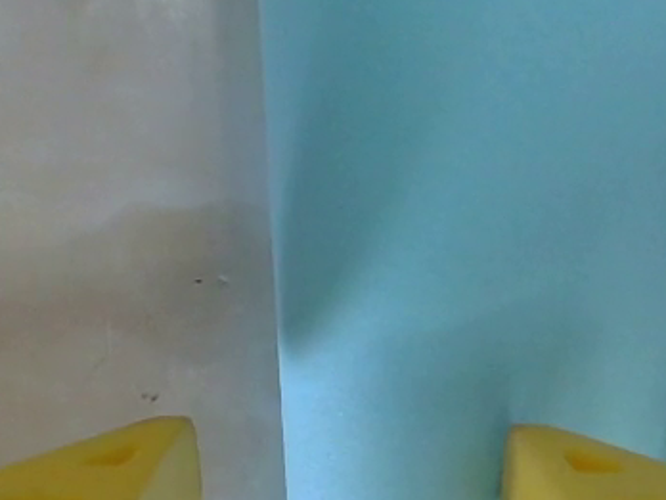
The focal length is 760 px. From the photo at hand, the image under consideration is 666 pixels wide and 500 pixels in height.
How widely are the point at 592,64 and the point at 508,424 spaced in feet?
0.175

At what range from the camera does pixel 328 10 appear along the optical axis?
0.088m

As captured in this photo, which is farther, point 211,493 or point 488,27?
point 211,493

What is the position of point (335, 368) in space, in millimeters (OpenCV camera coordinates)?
(0, 16, 103)

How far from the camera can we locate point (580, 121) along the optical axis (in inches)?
4.07

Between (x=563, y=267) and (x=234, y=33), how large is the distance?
5.8 centimetres

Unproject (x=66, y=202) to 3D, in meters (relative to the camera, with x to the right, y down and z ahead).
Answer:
(-0.033, -0.006, 0.092)

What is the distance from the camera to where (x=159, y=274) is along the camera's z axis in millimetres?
99

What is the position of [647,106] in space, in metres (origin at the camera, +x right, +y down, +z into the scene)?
(0.046, -0.021, 0.108)

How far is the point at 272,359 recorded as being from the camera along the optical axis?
11.0cm

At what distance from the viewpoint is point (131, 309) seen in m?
0.100

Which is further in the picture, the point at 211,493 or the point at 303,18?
the point at 211,493

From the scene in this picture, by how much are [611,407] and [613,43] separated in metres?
0.059

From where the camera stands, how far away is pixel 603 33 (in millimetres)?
100

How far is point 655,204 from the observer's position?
115 mm

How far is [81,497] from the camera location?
0.074 m

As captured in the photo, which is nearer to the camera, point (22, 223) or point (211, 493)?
point (22, 223)

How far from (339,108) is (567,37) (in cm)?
3.3

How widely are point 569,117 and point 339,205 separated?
0.114 ft

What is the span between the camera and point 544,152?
0.337 ft

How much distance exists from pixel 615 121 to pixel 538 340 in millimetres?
34
